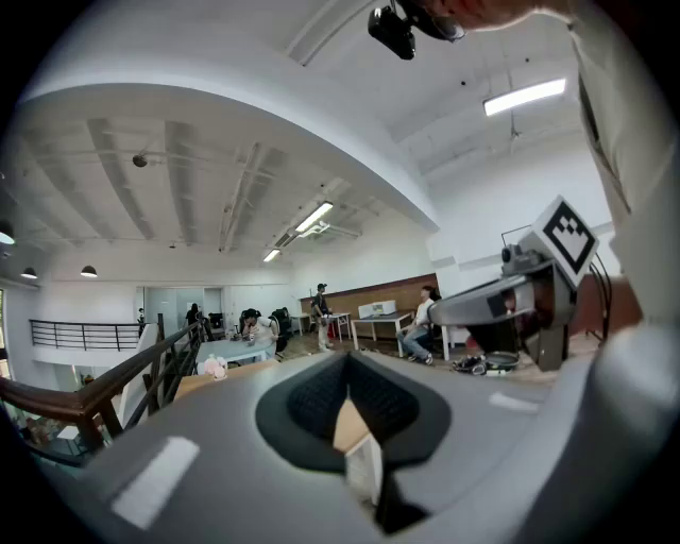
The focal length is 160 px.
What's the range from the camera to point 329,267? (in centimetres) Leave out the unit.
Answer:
524.5
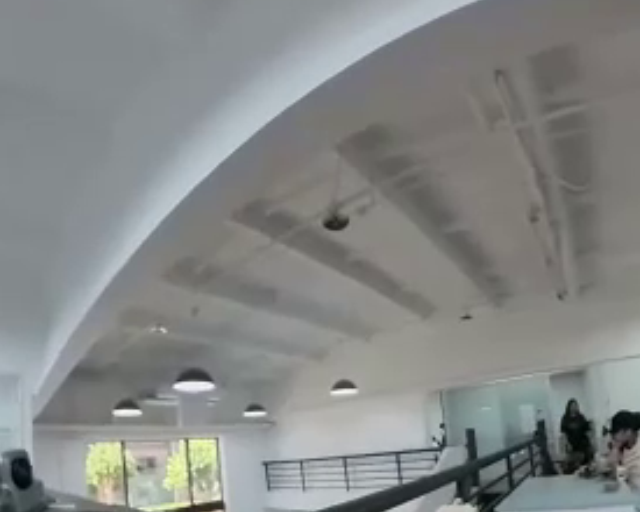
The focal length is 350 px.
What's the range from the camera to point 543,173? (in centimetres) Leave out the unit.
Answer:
306.3
